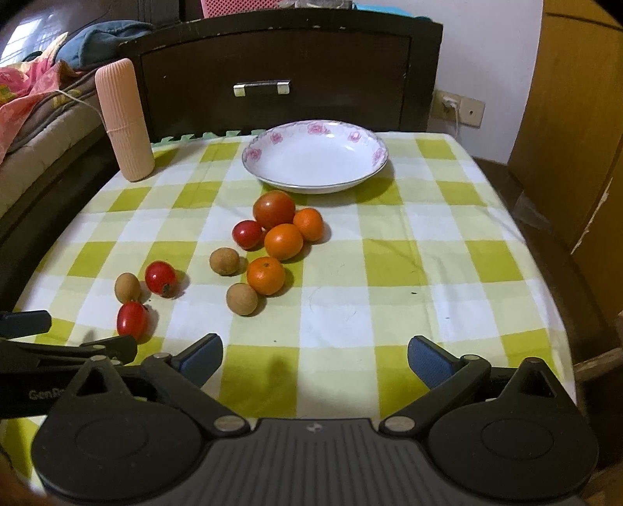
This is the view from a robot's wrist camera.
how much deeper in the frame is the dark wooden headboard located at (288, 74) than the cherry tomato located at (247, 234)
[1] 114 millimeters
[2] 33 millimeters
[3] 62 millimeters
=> 1
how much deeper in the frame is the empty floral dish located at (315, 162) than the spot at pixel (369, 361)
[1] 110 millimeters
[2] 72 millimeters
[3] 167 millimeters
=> 3
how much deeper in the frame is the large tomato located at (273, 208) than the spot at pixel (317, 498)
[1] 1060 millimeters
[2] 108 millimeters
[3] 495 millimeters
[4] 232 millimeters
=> 4
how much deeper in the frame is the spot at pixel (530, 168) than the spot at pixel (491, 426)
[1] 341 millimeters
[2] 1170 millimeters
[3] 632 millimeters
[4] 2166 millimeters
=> 3
